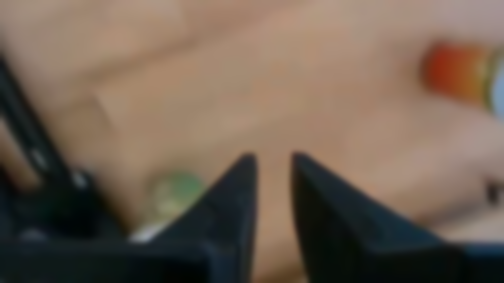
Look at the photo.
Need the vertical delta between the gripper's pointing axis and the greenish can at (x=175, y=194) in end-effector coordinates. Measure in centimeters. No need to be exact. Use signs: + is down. 15
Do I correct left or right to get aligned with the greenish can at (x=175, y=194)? left
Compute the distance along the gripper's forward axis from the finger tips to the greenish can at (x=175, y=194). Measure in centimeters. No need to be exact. 20
